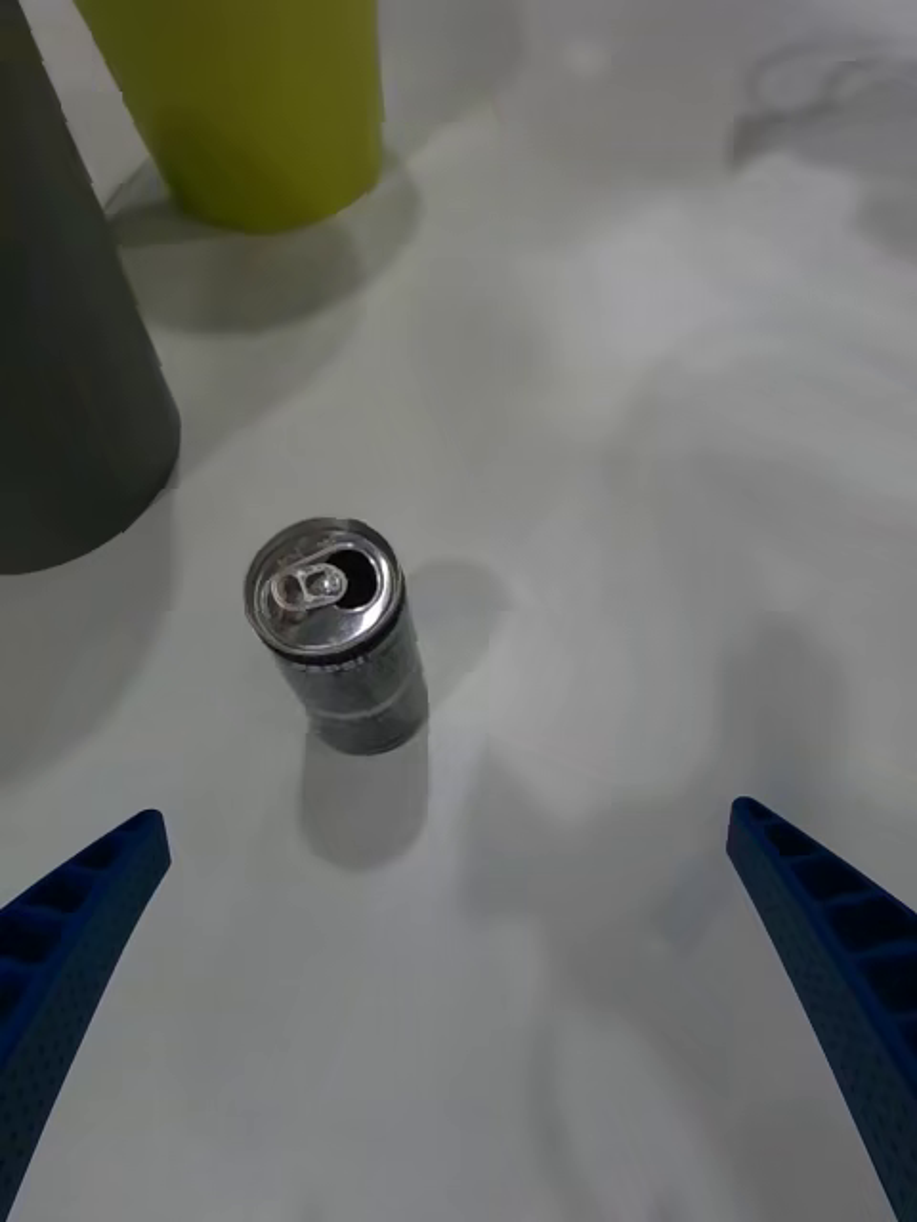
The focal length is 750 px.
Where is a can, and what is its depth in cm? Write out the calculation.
Location: (339, 613)
Edges: (283, 671), (405, 600)
Size in pixels = sqrt((405 - 283)^2 + (671 - 600)^2) = 141 px
Actual size: about 4.7 cm
Depth = focal length * actual size / size in pixels = 750 * 4.7 / 141 = 25.0 cm
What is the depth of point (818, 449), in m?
0.395
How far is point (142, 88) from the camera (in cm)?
43.1
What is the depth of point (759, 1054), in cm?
26.7
